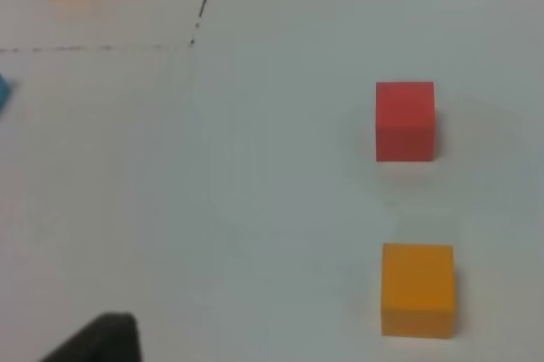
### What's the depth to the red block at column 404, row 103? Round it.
roughly 17 inches

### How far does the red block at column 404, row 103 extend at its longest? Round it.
roughly 2 inches

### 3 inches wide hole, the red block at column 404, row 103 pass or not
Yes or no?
yes

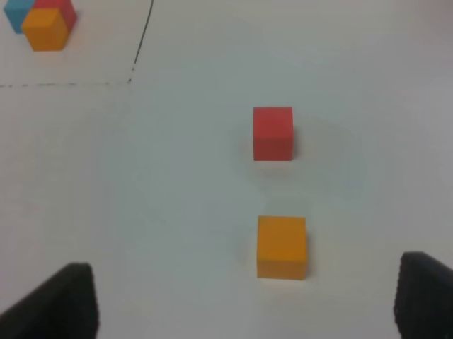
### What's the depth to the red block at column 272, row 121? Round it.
roughly 17 inches

